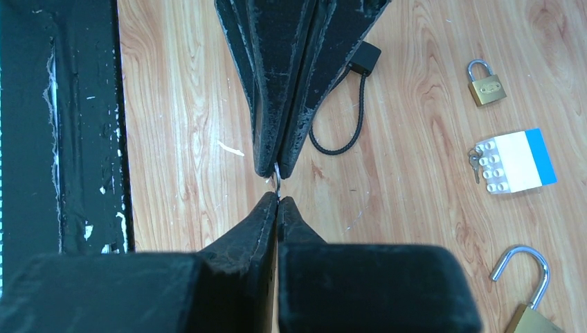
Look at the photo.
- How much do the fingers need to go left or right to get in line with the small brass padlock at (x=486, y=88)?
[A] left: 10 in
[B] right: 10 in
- B
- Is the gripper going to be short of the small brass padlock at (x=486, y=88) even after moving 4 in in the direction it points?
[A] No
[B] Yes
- B
